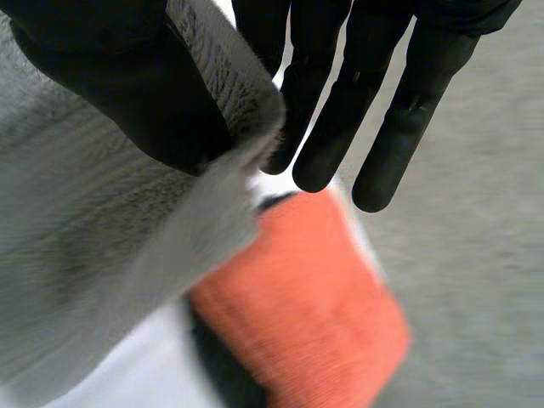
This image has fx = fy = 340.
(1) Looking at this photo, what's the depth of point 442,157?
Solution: Roughly 54.3cm
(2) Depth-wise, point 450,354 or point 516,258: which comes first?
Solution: Point 516,258
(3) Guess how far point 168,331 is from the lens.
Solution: Roughly 28.6cm
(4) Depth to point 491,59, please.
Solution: Roughly 47.5cm
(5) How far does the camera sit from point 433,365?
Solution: Roughly 65.2cm
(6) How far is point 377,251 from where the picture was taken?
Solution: Roughly 64.4cm
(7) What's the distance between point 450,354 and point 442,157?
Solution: Roughly 37.6cm
